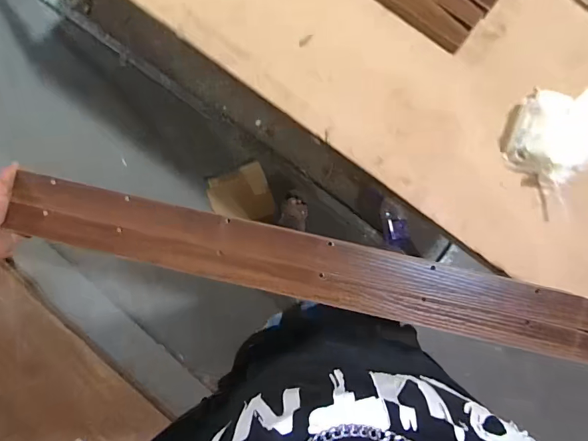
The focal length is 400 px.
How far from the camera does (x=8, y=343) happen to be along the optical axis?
1148 mm

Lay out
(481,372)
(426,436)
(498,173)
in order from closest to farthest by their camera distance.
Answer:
(426,436), (498,173), (481,372)

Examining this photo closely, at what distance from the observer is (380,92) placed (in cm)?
67.7

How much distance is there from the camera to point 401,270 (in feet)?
1.598

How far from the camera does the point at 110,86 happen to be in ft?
4.932

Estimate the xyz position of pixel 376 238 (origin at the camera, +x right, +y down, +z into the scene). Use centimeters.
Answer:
(31.2, 6.6, 150.6)

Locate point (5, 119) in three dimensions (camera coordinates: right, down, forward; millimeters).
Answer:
(-1278, -446, 1722)

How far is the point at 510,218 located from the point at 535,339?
0.232 m

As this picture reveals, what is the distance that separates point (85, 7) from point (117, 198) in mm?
1563

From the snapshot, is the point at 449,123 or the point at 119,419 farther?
the point at 119,419

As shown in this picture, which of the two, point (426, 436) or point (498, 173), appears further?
point (498, 173)

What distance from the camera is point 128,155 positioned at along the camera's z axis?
1.571 metres

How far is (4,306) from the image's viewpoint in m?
1.129

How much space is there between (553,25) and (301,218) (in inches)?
38.15

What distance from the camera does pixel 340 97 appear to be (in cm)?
67.2

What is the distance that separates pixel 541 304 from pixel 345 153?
351mm

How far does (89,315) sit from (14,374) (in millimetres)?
326

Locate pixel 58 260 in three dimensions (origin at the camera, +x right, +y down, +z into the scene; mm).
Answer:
(-871, 146, 1440)

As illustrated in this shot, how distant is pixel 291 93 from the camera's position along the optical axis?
67.1 centimetres

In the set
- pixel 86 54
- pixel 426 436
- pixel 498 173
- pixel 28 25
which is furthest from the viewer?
pixel 28 25

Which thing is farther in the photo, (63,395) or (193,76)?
(193,76)

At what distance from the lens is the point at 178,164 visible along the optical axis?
161.6 cm

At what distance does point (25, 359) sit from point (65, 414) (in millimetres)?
202
